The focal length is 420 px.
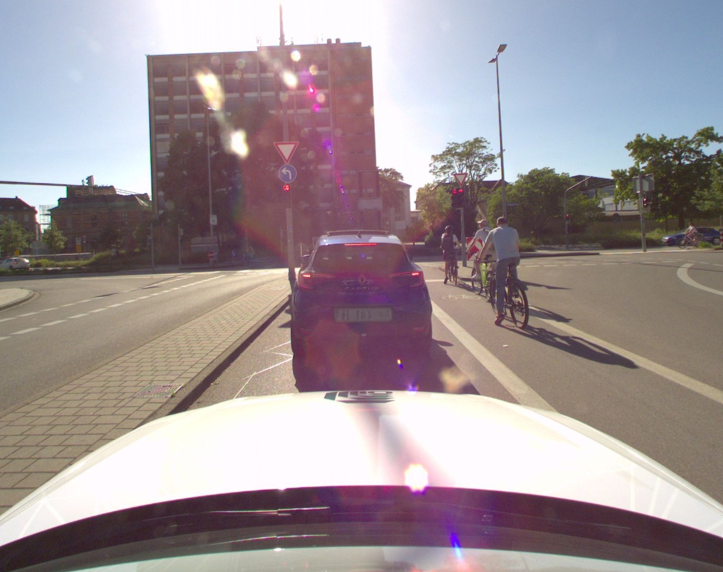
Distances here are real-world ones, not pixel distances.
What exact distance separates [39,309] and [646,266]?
19.2 metres

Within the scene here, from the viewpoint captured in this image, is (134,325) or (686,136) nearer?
(134,325)

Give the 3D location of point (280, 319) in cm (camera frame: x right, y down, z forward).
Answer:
(-152, 58, 782)

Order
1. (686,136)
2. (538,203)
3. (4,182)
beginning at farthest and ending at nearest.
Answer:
(686,136) → (538,203) → (4,182)

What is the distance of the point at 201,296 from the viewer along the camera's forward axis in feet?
38.0

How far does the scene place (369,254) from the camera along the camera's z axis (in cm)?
511

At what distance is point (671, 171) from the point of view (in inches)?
1698

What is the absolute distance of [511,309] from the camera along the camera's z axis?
7.26m

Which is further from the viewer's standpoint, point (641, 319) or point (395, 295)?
point (641, 319)

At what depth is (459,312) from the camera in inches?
323

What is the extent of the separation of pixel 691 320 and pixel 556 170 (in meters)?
43.7

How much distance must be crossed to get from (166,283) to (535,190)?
36328 millimetres

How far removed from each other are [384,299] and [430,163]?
219 ft

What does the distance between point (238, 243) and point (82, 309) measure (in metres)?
57.6

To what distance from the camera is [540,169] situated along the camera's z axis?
4411 centimetres

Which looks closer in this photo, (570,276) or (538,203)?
(570,276)

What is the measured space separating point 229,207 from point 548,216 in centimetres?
3575

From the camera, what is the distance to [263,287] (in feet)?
38.1

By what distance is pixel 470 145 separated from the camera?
2480 inches

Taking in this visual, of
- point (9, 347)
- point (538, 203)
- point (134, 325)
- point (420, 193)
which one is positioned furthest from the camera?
point (420, 193)

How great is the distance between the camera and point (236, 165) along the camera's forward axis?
47923 mm

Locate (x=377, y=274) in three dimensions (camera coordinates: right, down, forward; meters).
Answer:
(0.18, -0.15, 4.97)

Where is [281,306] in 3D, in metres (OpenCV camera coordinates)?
(-1.66, 0.38, 8.59)
